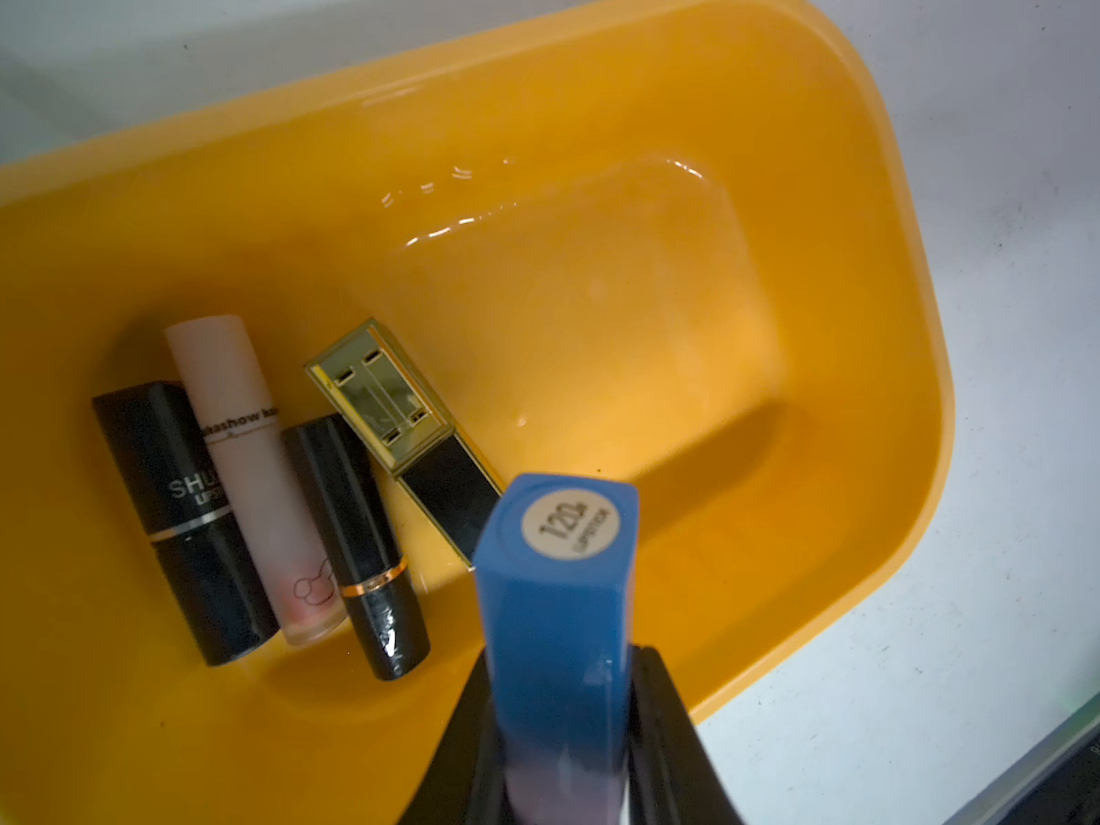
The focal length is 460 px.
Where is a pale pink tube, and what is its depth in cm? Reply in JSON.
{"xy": [247, 459], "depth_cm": 13.0}
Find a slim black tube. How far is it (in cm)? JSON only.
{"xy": [357, 534], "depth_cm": 13.9}
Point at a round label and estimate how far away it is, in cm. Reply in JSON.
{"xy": [567, 531], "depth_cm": 6.0}
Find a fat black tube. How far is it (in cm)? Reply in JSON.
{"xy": [181, 528], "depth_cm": 12.6}
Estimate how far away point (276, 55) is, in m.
0.141
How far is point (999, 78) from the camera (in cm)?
23.0
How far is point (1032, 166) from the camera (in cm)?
24.1
